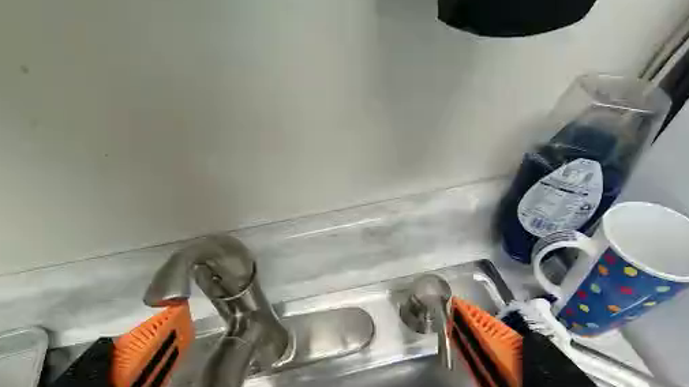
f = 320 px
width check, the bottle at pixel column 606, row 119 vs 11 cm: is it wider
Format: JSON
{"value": false}
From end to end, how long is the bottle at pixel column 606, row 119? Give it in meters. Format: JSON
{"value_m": 0.212}
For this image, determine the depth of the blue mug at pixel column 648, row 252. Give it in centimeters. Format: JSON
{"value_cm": 27.7}
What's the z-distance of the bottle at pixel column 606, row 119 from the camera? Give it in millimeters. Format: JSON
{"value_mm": 260}
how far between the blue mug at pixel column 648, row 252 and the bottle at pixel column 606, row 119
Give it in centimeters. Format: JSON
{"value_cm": 12.4}
